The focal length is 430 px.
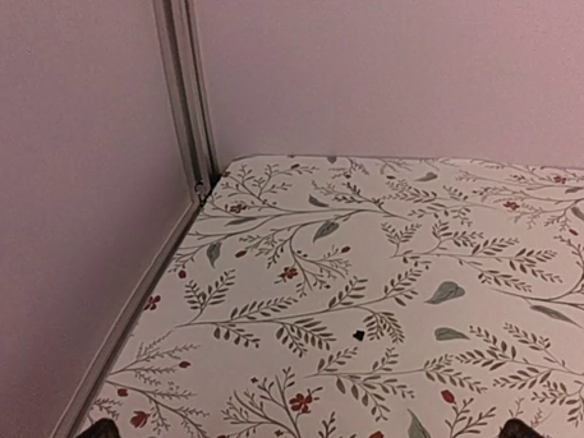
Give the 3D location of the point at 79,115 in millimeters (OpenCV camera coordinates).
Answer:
(-160, -78, 296)

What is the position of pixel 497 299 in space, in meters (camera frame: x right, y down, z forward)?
(0.146, 0.057, 0.283)

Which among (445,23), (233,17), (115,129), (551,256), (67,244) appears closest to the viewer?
(67,244)

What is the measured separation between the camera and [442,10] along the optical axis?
0.373m

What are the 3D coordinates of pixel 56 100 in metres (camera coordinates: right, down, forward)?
(-0.165, -0.084, 0.269)

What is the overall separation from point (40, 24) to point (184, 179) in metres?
0.268

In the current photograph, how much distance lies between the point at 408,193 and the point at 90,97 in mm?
296

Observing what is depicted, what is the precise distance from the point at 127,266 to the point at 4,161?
168 mm

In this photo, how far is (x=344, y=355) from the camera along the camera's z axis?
0.854 ft

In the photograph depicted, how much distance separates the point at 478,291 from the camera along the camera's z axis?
11.49 inches

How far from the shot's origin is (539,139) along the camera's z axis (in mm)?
422

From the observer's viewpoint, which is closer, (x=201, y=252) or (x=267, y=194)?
(x=201, y=252)

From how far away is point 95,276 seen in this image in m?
0.323

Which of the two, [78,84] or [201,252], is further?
[201,252]

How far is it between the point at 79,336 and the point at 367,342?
213mm

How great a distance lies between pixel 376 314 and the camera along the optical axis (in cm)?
28.6

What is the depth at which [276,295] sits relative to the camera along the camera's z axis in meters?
0.310

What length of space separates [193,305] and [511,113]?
1.207 ft

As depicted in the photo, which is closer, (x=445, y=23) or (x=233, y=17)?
(x=445, y=23)

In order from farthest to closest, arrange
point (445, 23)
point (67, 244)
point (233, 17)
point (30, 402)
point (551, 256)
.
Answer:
point (233, 17) > point (445, 23) > point (551, 256) > point (67, 244) > point (30, 402)

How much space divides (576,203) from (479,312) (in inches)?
7.81

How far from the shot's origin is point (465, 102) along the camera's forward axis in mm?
420

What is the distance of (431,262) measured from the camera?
32.4 centimetres
